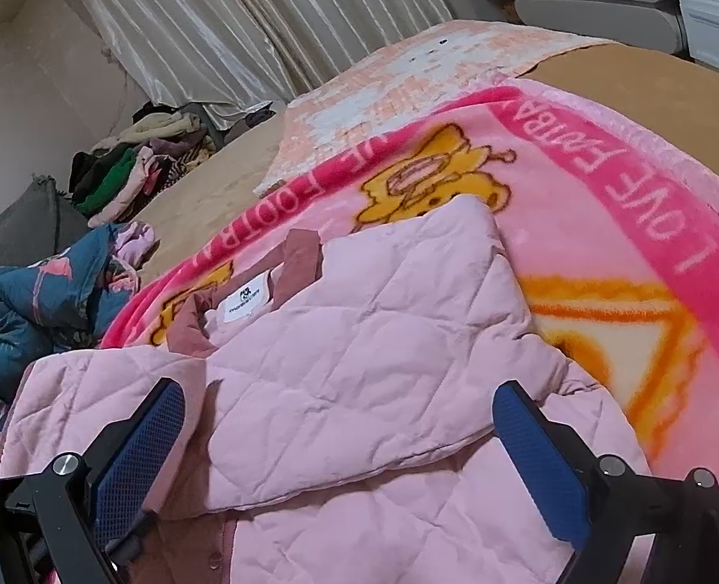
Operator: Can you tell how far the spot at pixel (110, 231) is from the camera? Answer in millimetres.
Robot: About 933 mm.
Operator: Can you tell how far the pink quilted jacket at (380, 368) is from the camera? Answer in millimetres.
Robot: About 237 mm.
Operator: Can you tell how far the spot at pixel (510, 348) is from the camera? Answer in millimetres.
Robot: About 206 mm.
